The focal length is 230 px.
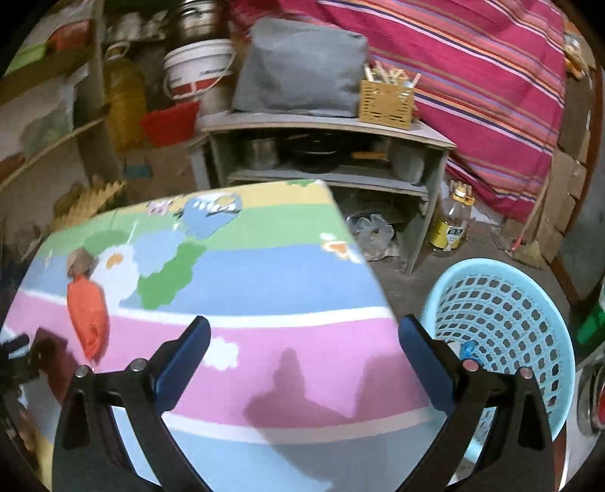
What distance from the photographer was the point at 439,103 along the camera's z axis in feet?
2.40

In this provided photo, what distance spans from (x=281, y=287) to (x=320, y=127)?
512mm

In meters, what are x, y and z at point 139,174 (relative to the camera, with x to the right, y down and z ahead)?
(-0.574, -0.259, 0.640)

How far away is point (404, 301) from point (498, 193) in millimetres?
872

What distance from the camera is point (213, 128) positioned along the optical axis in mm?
630

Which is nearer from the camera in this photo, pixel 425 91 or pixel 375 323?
pixel 375 323

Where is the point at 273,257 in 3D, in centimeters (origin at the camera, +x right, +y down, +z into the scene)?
(-3.5, 1.1, 27.5)

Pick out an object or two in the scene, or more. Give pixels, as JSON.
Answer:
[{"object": "light-blue laundry-style basket", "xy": [507, 322]}]

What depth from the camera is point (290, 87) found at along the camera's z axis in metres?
0.62

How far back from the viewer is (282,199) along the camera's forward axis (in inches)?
14.74

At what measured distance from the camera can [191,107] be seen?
23.75 inches

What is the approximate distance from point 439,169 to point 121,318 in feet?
2.71

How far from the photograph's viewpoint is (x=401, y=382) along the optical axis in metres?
0.16

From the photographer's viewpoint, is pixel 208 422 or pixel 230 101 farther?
pixel 230 101

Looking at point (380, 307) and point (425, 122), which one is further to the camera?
point (425, 122)

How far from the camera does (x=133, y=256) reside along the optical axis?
280 millimetres

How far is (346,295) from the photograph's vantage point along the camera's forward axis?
231mm

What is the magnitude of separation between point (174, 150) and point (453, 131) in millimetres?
1112
